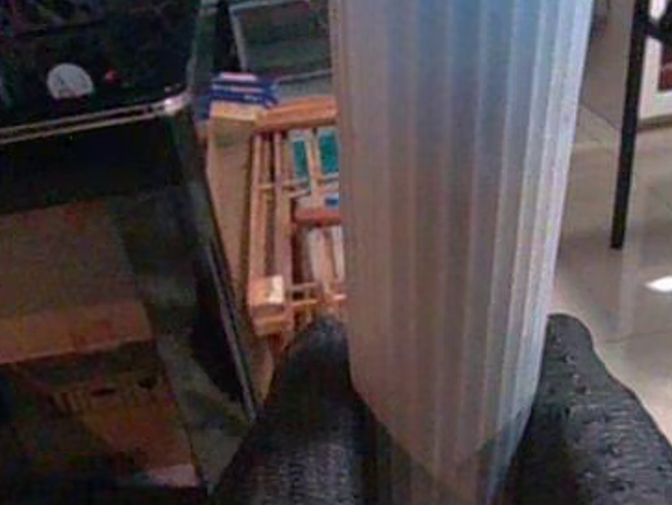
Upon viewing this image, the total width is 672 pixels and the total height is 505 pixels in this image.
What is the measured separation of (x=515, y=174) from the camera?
0.063m

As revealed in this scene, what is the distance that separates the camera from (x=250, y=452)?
7.0 centimetres

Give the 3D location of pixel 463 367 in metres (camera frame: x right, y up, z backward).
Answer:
(0.012, -0.011, -0.070)

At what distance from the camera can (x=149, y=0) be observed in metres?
0.905

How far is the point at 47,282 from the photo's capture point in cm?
74.4

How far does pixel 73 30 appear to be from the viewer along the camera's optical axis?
82.5 cm

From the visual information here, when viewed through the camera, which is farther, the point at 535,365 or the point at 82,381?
the point at 82,381

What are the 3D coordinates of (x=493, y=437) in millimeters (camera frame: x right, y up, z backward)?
(16, -19, -75)

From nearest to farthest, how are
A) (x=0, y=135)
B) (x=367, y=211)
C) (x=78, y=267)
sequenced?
(x=367, y=211), (x=0, y=135), (x=78, y=267)

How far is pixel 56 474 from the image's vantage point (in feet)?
3.029

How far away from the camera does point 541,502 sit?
7.4 centimetres

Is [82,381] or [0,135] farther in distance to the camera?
[82,381]

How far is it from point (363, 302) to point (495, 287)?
0.51 inches

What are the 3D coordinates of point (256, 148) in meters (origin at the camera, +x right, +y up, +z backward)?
(-0.113, 0.145, -1.085)

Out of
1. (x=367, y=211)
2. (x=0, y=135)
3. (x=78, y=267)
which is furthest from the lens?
(x=78, y=267)

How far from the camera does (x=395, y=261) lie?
68 millimetres

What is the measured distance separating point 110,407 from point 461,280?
2.947 feet

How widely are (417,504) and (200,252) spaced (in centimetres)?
57.0

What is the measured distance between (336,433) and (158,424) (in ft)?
2.932

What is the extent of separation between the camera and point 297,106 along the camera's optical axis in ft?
3.787

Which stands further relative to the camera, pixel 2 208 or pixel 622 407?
pixel 2 208

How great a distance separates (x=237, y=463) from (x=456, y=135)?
0.038 metres

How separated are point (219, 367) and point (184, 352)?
35 millimetres
